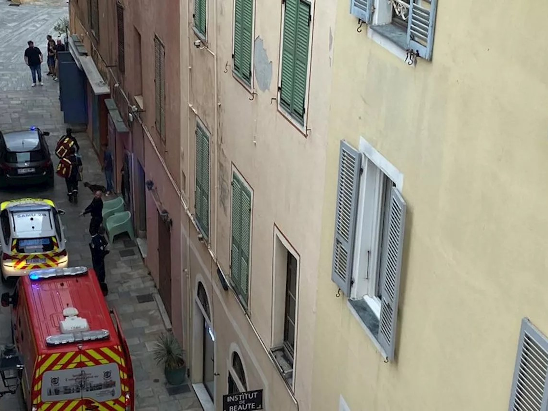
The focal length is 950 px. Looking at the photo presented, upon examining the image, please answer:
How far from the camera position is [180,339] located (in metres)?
18.9

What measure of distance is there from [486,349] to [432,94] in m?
1.95

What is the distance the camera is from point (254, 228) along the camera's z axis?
12.4 metres

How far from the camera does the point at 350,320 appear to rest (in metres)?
9.41

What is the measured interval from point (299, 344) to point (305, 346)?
9.3 inches

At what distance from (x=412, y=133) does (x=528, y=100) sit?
72.3 inches

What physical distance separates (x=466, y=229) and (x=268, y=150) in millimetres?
5140

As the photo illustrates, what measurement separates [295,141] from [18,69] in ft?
101

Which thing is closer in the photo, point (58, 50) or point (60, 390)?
point (60, 390)

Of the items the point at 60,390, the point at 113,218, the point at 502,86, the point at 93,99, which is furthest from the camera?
the point at 93,99

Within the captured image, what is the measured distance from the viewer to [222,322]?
49.5ft

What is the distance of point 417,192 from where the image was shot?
7622mm

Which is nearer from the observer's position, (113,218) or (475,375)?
(475,375)

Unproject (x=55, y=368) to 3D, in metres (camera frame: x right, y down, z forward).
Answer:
(-3.33, 2.49, 14.46)

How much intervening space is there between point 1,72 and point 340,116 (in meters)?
31.9

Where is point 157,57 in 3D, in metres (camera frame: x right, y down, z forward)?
(-2.32, -2.94, 18.91)

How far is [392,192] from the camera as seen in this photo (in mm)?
8226

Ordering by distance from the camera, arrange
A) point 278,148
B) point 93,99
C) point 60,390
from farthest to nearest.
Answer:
1. point 93,99
2. point 60,390
3. point 278,148

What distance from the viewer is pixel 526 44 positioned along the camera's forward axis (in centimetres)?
581

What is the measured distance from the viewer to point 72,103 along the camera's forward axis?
3158 centimetres

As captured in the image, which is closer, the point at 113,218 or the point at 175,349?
the point at 175,349

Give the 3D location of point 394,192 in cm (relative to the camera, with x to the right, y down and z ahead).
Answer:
(100, -11, 800)

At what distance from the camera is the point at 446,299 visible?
23.8 ft
